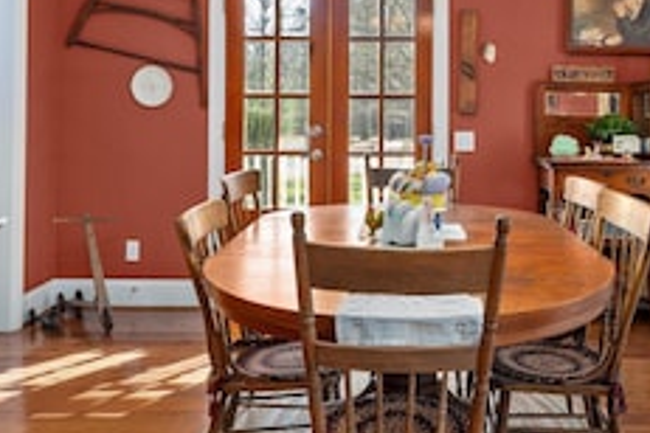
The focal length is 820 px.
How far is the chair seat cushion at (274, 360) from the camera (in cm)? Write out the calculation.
Edges: (236, 361), (304, 366)
Physical size ≈ 20.6 cm
Size in pixels = √((304 - 236)² + (366 - 361)²) = 68 px
Depth = focal length · physical size / size in pixels = 820 · 20.6 / 68 = 248.4 cm
